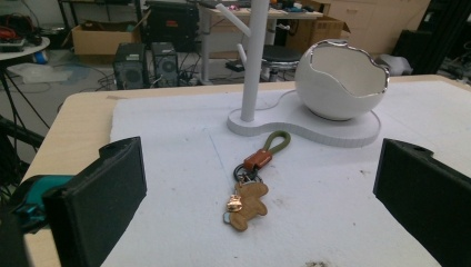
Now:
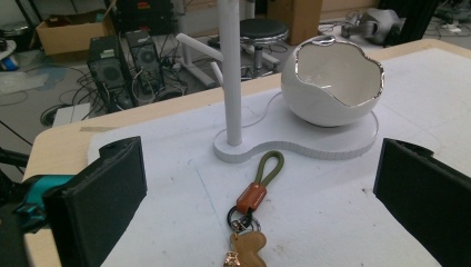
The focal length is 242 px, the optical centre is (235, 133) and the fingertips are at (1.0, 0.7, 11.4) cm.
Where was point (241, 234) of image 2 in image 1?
[245, 183]
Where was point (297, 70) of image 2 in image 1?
[311, 61]
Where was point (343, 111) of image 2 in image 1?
[350, 102]
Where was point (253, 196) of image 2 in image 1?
[260, 158]
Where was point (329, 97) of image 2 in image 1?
[337, 84]
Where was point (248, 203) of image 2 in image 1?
[254, 162]
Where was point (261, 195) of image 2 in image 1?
[267, 158]
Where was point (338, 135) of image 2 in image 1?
[342, 127]
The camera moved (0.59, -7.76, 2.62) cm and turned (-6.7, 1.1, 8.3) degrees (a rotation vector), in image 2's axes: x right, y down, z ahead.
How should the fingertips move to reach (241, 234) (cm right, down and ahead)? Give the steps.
Match in image 1: (245, 183)
Lens distortion: small
With the camera's turn undone = (245, 183) rotated by (6.7, -1.1, -8.3) degrees = (245, 153)
Parallax in y = 153 − 234 = -81 px
Pixels from centre = 153 − 133 = 20 px
Depth = (focal length × move down − pixels from centre × move ahead) / parallax = (242 × (-7.76) − 20 × 2.62) / (-81) = (-1877.92 − 52.4) / (-81) = -1930.32 / (-81) = 23.8 cm
Right of the camera = (x − centre x) × depth / focal length = (241 − 235) × 23.8 / 242 = 0.6 cm
Down from the camera = (y − centre y) × depth / focal length = (234 − 133) × 23.8 / 242 = 9.9 cm
From the fingertips = (right, down, depth) − fingertips = (0.6, 9.9, 23.8) − (1.0, 0.7, 11.4) = (-0.4, 9.2, 12.4) cm
Would closing now pinch that exact spot? no
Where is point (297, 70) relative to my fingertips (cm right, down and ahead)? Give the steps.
Match in image 1: (311, 61)
Lens distortion: small
With the camera's turn undone = (311, 61) rotated by (6.7, -1.1, -8.3) degrees = (296, 19)
Parallax in y = 19 − 70 = -51 px
Pixels from centre = 19 − 133 = -114 px
Depth = (focal length × move down − pixels from centre × move ahead) / parallax = (242 × (-7.76) − (-114) × 2.62) / (-51) = (-1877.92 − (-298.68)) / (-51) = -1579.24 / (-51) = 31.0 cm
Right of the camera = (x − centre x) × depth / focal length = (297 − 235) × 31.0 / 242 = 7.9 cm
Down from the camera = (y − centre y) × depth / focal length = (70 − 133) × 31.0 / 242 = -8.1 cm
From the fingertips = (right, down, depth) − fingertips = (7.9, -8.1, 31.0) − (1.0, 0.7, 11.4) = (6.9, -8.8, 19.6) cm
Would closing now pinch that exact spot? no
